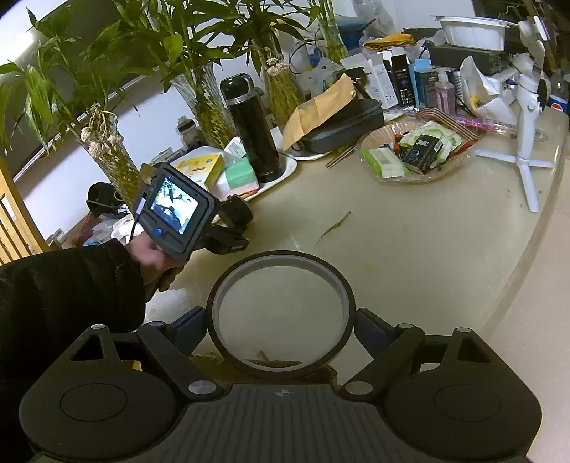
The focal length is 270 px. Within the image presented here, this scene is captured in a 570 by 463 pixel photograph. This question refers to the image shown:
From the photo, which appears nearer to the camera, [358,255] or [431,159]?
[358,255]

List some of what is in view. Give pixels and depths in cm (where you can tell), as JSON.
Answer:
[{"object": "dry leaf", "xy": [335, 226], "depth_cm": 41.3}, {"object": "white tripod stand", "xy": [527, 157]}, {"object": "tape-like roll", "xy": [281, 313]}, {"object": "black case", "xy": [239, 211], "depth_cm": 44.7}]

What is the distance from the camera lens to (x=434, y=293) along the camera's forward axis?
0.908 ft

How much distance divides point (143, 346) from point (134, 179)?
61.0 cm

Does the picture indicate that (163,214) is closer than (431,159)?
Yes

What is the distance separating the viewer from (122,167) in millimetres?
529

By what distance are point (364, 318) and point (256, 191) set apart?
0.455 meters

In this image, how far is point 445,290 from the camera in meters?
0.274

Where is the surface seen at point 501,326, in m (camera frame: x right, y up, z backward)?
(0.247, -0.089, -0.215)

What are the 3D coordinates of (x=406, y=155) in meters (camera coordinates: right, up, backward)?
(0.229, 0.170, -0.435)

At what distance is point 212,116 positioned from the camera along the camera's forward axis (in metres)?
0.566

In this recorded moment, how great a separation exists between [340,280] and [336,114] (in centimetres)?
48.8

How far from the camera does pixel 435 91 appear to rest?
1.738ft

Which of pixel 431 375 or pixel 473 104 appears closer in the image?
pixel 431 375

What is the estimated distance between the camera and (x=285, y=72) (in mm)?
494

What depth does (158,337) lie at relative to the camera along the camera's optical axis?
8.0 cm

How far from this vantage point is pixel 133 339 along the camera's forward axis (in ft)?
0.260

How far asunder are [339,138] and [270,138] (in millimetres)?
147
